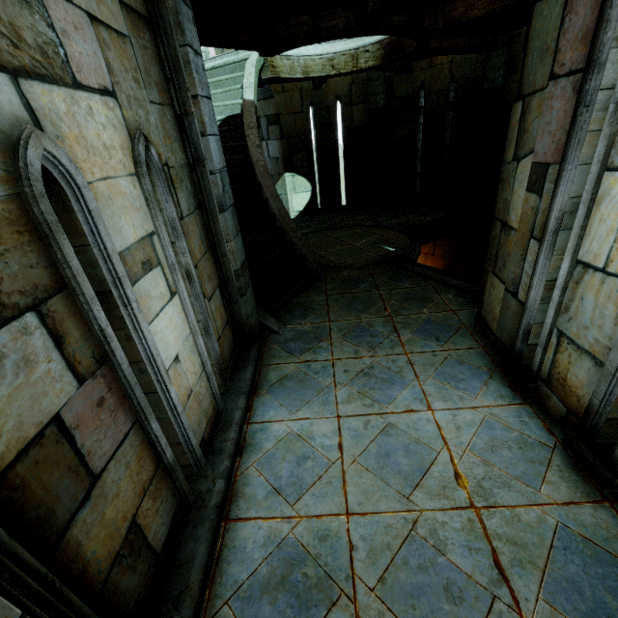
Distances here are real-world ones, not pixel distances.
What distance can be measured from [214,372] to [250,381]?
478mm

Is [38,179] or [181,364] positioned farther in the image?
[181,364]

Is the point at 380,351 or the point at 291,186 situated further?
the point at 291,186

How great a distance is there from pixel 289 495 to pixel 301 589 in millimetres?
613

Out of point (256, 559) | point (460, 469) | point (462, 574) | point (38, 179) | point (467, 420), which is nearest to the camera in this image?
point (38, 179)

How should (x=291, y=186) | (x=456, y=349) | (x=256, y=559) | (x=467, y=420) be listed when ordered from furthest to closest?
(x=291, y=186)
(x=456, y=349)
(x=467, y=420)
(x=256, y=559)

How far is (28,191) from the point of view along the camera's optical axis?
1299 mm

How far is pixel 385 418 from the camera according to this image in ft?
10.1

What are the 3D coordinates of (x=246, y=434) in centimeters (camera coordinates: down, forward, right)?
(126, 311, -63)

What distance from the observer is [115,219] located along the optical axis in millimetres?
1886

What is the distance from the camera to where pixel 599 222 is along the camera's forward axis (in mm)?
2219

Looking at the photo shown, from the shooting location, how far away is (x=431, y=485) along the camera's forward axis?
2.47 metres

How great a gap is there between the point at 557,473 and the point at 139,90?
171 inches

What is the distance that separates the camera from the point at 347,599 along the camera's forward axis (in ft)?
6.30

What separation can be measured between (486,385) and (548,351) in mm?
714

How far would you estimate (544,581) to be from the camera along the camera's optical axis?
189 cm

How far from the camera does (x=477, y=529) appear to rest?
217 cm

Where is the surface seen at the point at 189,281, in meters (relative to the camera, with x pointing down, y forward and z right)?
(-0.25, 2.84, -1.10)

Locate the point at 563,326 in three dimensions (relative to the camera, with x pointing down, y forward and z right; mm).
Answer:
(153, 2646, 2179)

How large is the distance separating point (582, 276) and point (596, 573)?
1.98m

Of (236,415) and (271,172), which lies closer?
(236,415)

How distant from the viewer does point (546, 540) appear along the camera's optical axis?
2.07 m

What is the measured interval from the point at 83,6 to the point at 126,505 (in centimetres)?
287
